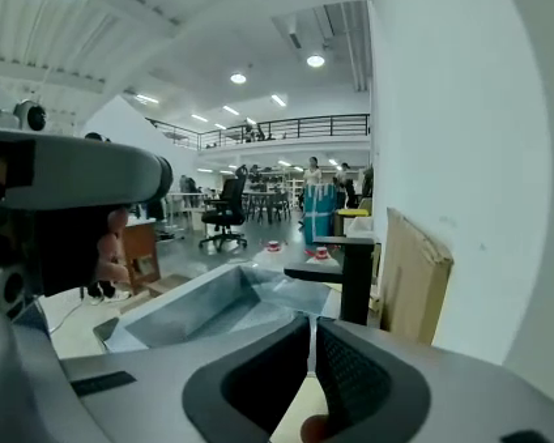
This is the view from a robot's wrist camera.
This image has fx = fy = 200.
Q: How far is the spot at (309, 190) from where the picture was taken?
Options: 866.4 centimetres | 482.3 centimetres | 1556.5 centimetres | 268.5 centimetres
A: 268.5 centimetres
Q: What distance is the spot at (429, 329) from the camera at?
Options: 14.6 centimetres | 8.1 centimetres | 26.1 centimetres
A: 14.6 centimetres
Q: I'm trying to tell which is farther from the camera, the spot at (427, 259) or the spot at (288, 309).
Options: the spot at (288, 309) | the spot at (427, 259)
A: the spot at (288, 309)
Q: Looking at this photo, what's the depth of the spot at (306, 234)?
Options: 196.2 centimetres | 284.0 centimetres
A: 284.0 centimetres
